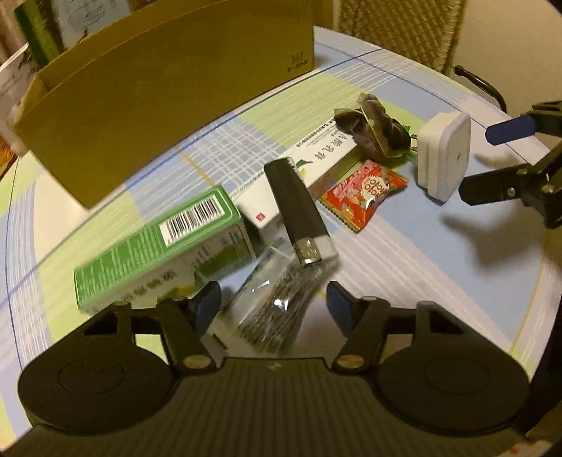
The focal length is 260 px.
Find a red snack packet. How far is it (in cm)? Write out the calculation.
Position in the image: (365, 190)
Opposite edges: (348, 175), (378, 206)
Span in the image = √((378 - 348)² + (206 - 175)²) = 43 px
Actual span ≈ 3.3 cm
Depth = focal length × actual span / span in the image = 260 × 3.3 / 43 = 20.0 cm
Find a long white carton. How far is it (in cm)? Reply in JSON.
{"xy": [316, 158], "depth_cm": 19.6}
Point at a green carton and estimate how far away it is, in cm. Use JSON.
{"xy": [158, 246], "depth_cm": 13.5}
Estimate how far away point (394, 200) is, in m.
0.20
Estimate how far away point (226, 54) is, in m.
0.22
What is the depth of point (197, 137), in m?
0.27
